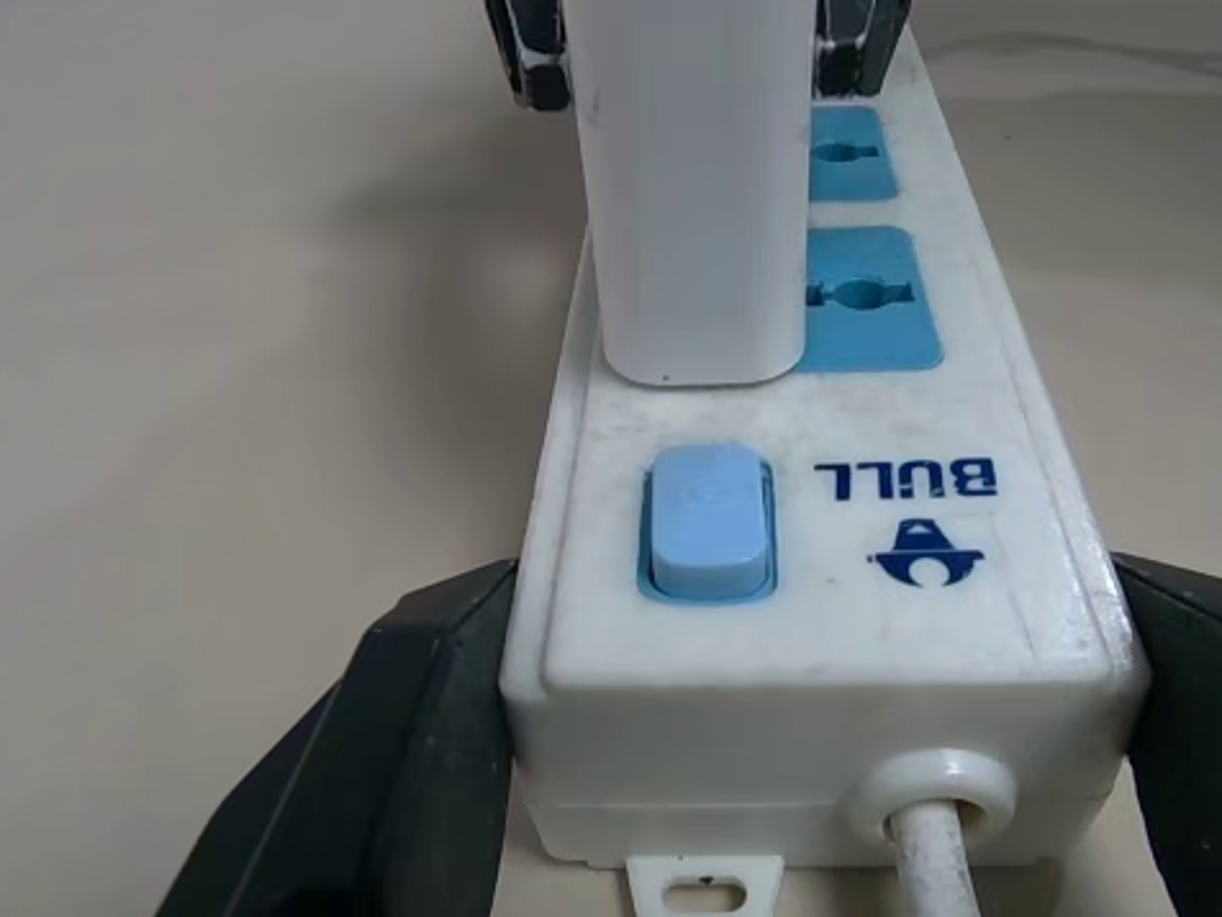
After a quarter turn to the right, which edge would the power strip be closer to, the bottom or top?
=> bottom
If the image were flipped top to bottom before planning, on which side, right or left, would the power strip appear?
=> right
